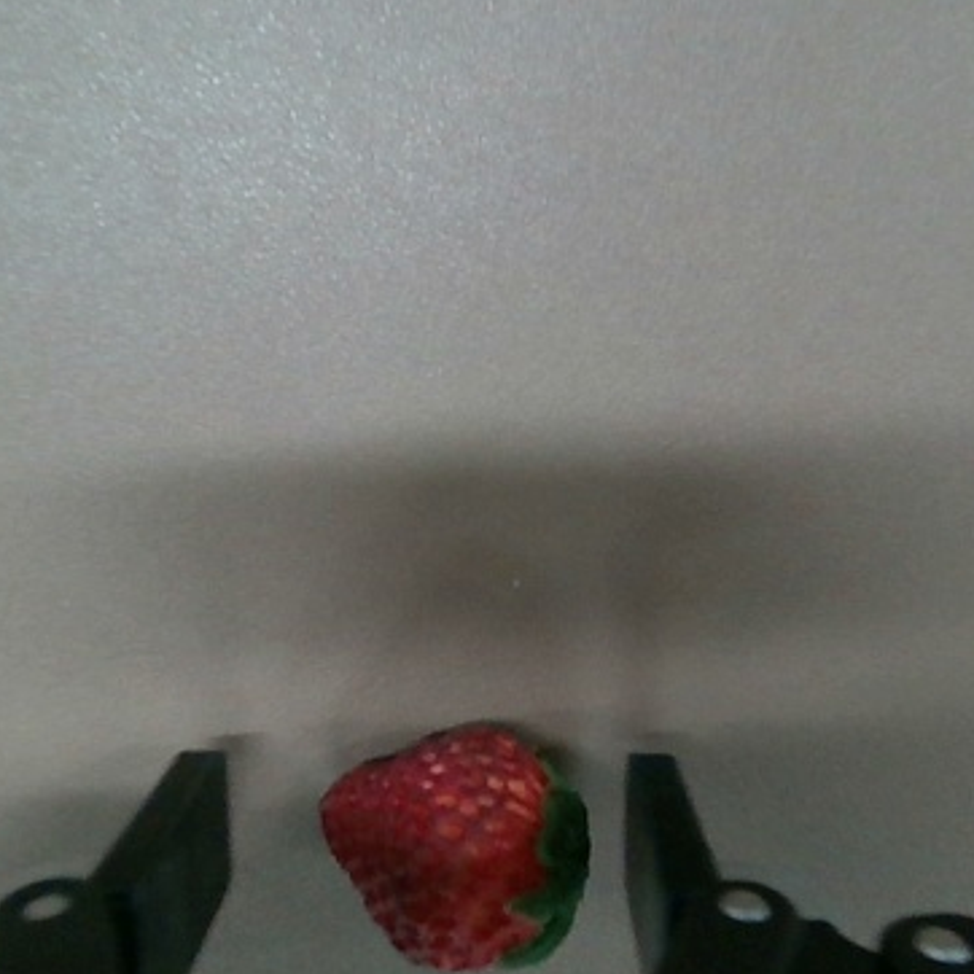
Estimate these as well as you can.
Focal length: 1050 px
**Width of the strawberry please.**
The strawberry: about 31 mm.

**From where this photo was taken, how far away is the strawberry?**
I'd estimate 135 mm.

